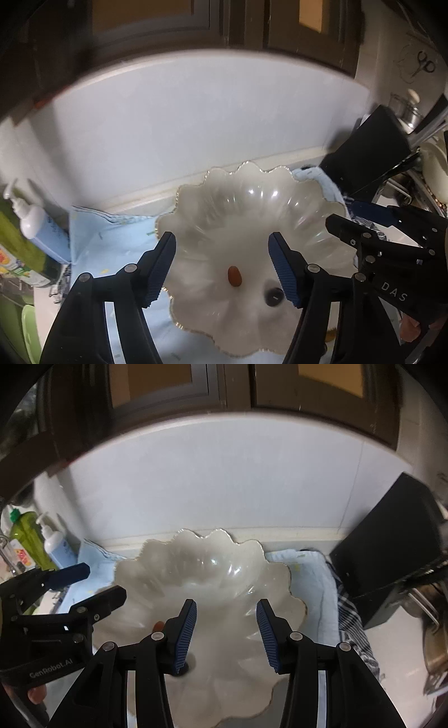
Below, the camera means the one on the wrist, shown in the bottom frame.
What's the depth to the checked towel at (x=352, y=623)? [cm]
20.3
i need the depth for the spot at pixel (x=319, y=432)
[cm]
16.7
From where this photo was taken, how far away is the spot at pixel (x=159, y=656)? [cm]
6.6
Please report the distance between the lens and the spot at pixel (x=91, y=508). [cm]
24.5
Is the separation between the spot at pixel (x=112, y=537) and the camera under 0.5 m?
Yes
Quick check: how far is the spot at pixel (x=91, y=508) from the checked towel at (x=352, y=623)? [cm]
49.9
